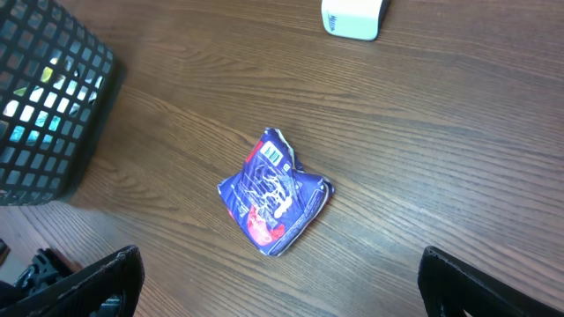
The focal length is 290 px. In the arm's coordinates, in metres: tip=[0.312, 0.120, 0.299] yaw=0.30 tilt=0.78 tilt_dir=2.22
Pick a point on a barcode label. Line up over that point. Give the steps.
Barcode label: at (270, 152)
Where the gripper would land: (355, 247)
Offset right in the picture ≈ -0.098 m
Offset up in the picture ≈ 0.122 m
Picture right, in the arm's axes = (cos(yaw), sin(yaw)) = (cos(0.30), sin(0.30)) = (0.955, 0.296)
Picture up, in the arm's axes = (-sin(yaw), cos(yaw)) = (-0.296, 0.955)
Move = offset right × picture right + offset up × picture up = -0.098 × (0.955, 0.296) + 0.122 × (-0.296, 0.955) = (-0.130, 0.088) m
New position = tip + move = (0.312, 0.120) + (-0.130, 0.088) = (0.182, 0.208) m
Length of the move = √((-0.130)² + 0.088²) = 0.157 m
Lined up before the move (within 0.02 m)? 0.157 ≥ 0.02, so no
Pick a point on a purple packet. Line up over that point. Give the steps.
Purple packet: at (275, 196)
Where the gripper would land: (355, 247)
Offset right in the picture ≈ -0.091 m
Offset up in the picture ≈ 0.062 m
Picture right, in the arm's axes = (cos(yaw), sin(yaw)) = (cos(0.30), sin(0.30)) = (0.955, 0.296)
Picture up, in the arm's axes = (-sin(yaw), cos(yaw)) = (-0.296, 0.955)
Move = offset right × picture right + offset up × picture up = -0.091 × (0.955, 0.296) + 0.062 × (-0.296, 0.955) = (-0.105, 0.032) m
New position = tip + move = (0.312, 0.120) + (-0.105, 0.032) = (0.207, 0.152) m
Length of the move = √((-0.105)² + 0.032²) = 0.110 m
Lined up before the move (within 0.02 m)? 0.110 ≥ 0.02, so no
